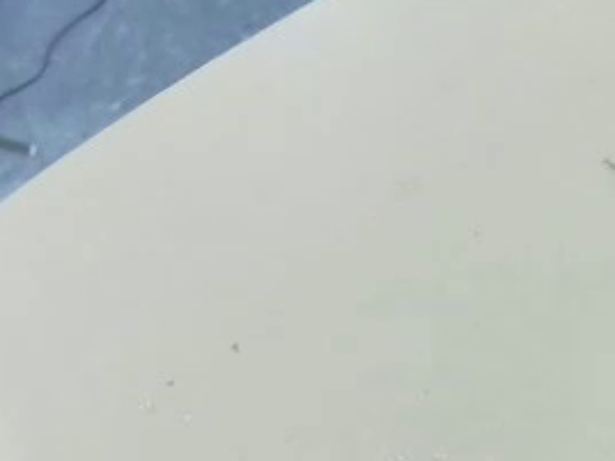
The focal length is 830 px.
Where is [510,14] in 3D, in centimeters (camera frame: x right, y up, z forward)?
(10.2, 11.4, 41.5)

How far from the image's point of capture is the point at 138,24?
5.597 ft

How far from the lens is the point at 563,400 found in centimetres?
33.0

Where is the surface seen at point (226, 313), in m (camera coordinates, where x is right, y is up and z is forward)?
(-0.038, -0.037, 0.380)

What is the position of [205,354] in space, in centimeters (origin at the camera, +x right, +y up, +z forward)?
(-4.7, -5.5, 37.4)

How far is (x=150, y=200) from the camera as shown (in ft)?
1.36

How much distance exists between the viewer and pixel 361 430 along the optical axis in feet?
1.13

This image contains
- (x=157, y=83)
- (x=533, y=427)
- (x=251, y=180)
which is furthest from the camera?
(x=157, y=83)

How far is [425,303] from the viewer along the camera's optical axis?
0.36m

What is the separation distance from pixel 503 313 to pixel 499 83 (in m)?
0.12

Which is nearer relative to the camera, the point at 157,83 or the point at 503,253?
the point at 503,253

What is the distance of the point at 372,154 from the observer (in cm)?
39.7

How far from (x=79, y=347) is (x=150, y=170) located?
3.78 inches

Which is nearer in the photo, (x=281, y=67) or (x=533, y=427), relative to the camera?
(x=533, y=427)

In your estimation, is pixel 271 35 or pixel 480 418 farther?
pixel 271 35

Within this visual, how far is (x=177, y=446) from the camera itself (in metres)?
0.36

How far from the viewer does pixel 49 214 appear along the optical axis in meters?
0.42

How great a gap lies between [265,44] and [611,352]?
0.24m

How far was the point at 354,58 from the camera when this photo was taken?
1.386 feet

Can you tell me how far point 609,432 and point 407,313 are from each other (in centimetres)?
10.1

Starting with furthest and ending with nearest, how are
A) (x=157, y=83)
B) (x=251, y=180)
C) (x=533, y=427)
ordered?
(x=157, y=83) > (x=251, y=180) > (x=533, y=427)

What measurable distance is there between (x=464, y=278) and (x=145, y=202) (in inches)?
6.41

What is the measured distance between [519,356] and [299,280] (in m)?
0.10
